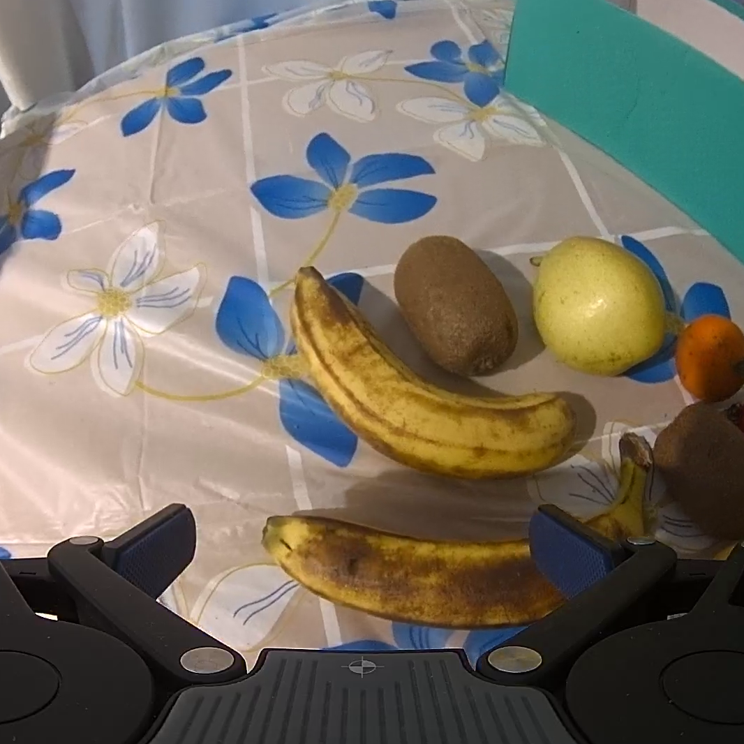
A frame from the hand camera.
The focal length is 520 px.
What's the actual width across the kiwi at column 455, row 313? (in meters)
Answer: Something like 0.045 m.
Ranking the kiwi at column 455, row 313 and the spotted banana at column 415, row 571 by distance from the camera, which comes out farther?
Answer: The kiwi is more distant.
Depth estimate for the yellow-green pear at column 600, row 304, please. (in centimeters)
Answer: 19.9 cm.
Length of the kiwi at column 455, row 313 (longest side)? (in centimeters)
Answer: I make the kiwi at column 455, row 313 about 6.9 cm.
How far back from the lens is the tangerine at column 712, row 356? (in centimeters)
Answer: I'd estimate 20.3 cm.
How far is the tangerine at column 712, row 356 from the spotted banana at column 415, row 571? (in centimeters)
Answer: My estimate is 16.6 cm.
